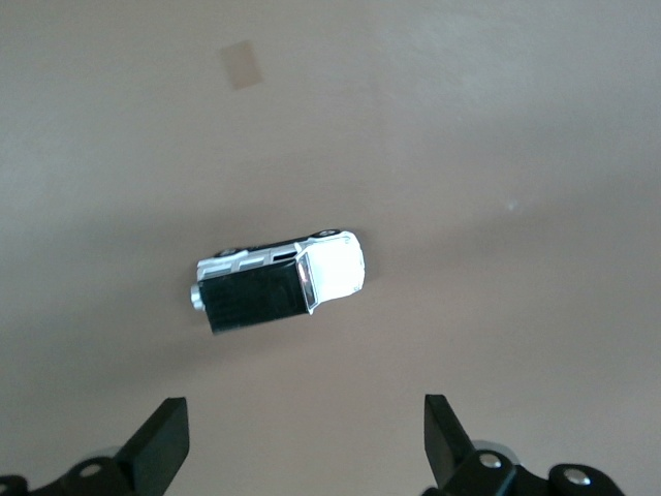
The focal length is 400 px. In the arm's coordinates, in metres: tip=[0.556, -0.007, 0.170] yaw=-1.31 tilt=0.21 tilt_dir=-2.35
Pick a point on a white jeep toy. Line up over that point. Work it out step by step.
White jeep toy: at (281, 284)
Spot straight below the gripper: (299, 291)
Offset right in the image ≈ -0.013 m
Offset up in the image ≈ 0.006 m
Image right, in the arm's axes = (cos(yaw), sin(yaw)) = (cos(-1.31), sin(-1.31)) = (0.258, -0.966)
Image up, in the arm's axes = (-sin(yaw), cos(yaw)) = (0.966, 0.258)
Move = offset right × image right + offset up × image up = -0.013 × (0.258, -0.966) + 0.006 × (0.966, 0.258) = (0.002, 0.014) m
Goal = tip + move = (0.556, -0.007) + (0.002, 0.014) = (0.558, 0.007) m
Distance to move = √(0.002² + 0.014²) = 0.014 m
Lined up before the move (within 0.02 m)? 0.014 < 0.02, so yes
